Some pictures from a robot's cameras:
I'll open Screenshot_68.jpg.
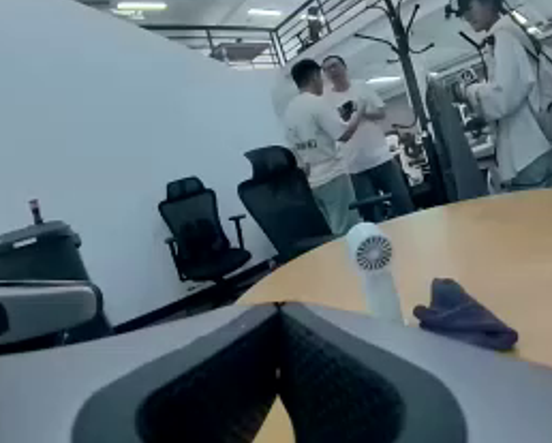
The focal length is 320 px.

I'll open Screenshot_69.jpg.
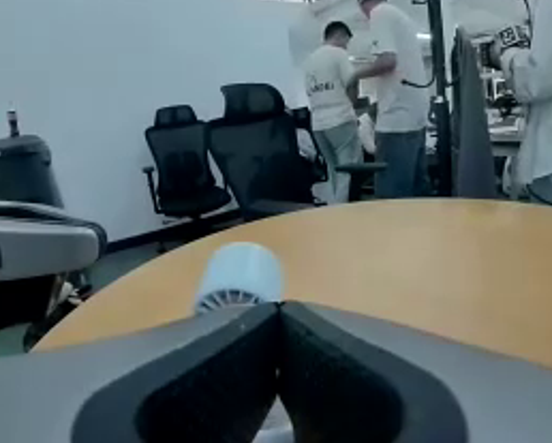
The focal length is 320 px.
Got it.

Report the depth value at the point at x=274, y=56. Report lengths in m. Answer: About 3.03 m
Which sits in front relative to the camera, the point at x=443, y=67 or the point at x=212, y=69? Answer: The point at x=443, y=67
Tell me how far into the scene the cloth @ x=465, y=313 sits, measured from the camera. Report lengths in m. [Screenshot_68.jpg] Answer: About 0.42 m
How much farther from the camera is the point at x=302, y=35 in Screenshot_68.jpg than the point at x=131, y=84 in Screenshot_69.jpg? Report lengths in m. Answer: 2.28 m
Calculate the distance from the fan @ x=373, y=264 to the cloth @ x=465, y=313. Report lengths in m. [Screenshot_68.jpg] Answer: About 0.15 m
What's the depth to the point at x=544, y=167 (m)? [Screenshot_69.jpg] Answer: About 0.75 m
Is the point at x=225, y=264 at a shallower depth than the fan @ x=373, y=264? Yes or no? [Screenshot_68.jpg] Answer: No
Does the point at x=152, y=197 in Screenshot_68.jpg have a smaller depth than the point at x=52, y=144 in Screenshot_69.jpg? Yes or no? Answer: No
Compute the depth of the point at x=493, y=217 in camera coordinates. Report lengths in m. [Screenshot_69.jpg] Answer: About 0.61 m
